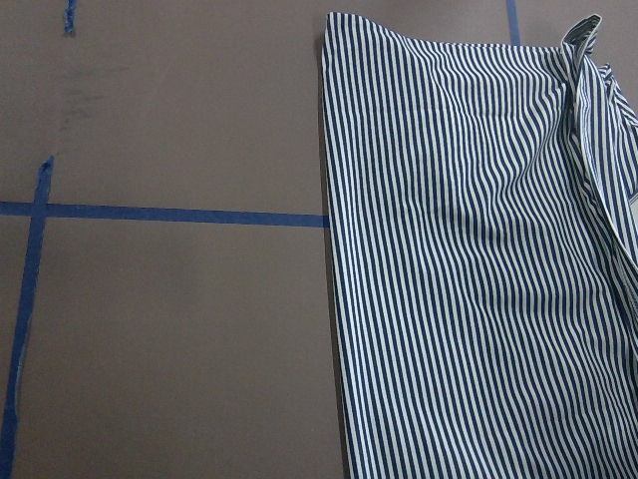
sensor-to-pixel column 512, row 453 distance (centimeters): 35.0
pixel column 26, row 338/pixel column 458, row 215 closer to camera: pixel column 26, row 338
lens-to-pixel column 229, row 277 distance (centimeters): 35.0
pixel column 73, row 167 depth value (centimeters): 34.9
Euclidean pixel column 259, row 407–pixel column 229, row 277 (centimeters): 9.6
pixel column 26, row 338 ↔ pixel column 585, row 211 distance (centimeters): 45.7
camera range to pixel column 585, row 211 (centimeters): 41.1
